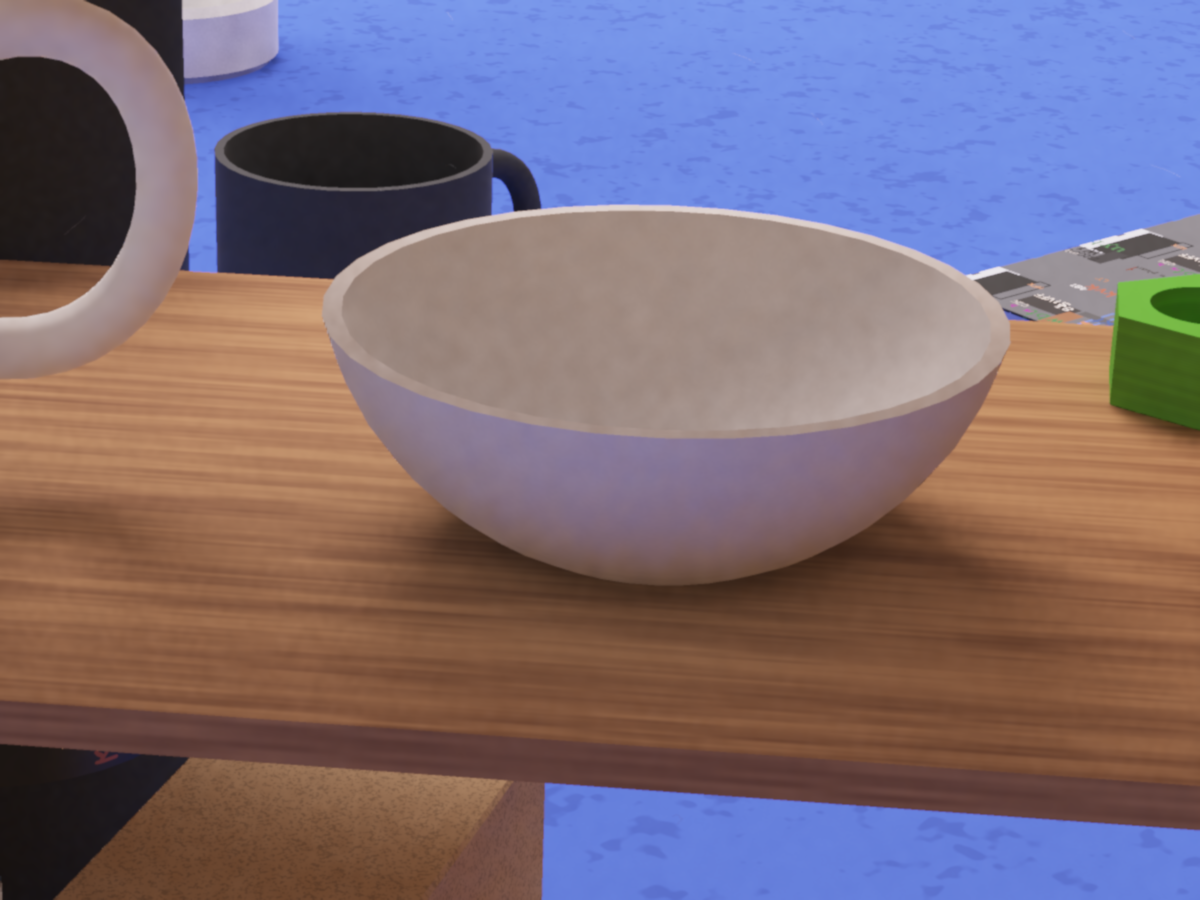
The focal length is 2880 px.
**Question:** Say whether pixel (518, 143) is located less than 70 cm from the camera that shot this. (Y/N)
**Answer:** N

**Question:** Say whether pixel (1043, 855) is located less than 29 cm from the camera that shot this. (Y/N)
**Answer:** N

**Question:** Say whether the bowl located at (663, 361) is located less than 60 cm from the camera that shot this. (Y/N)
**Answer:** Y

**Question:** Say whether pixel (473, 897) is located less than 70 cm from the camera that shot this. (Y/N)
**Answer:** Y

**Question:** Say whether pixel (251, 862) is located less than 26 cm from the camera that shot this. (Y/N)
**Answer:** N

**Question:** Say whether pixel (91, 851) is located less than 40 cm from the camera that shot this. (Y/N)
**Answer:** N

**Question:** Which is farther out, pixel (414, 112) or pixel (334, 813)?
**Answer:** pixel (414, 112)

